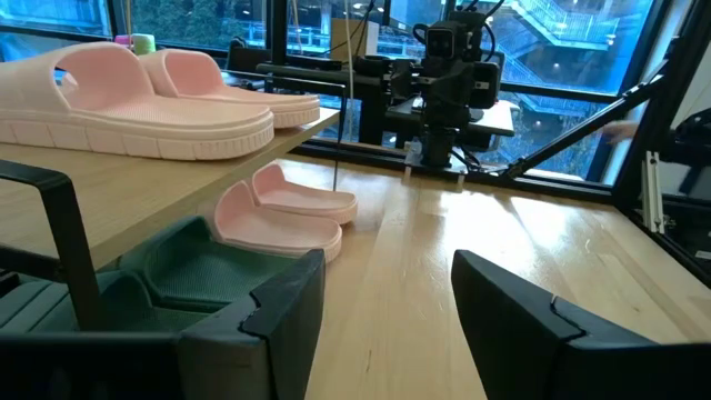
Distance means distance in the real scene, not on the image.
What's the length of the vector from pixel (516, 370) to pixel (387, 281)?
315 mm.
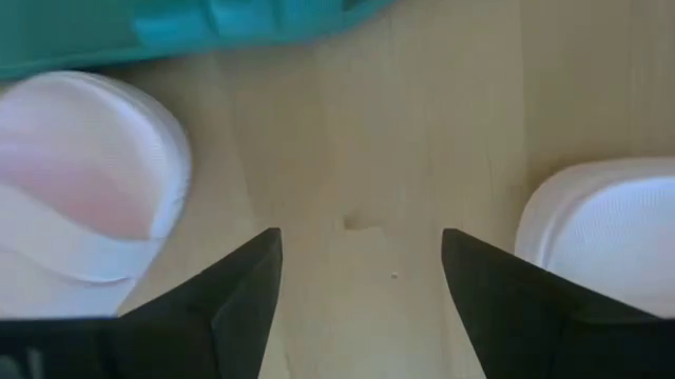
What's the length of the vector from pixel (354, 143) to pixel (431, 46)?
59 mm.
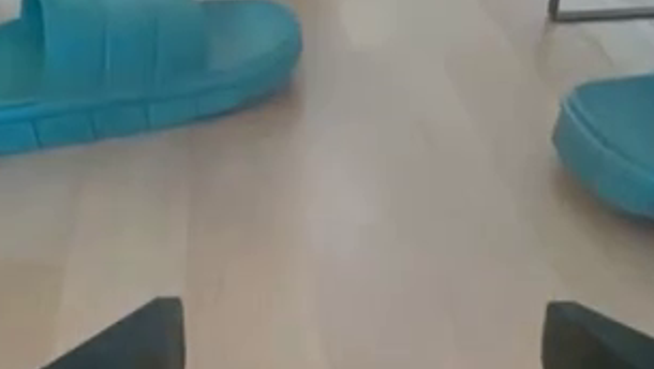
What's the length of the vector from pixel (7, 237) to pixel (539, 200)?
226 mm.
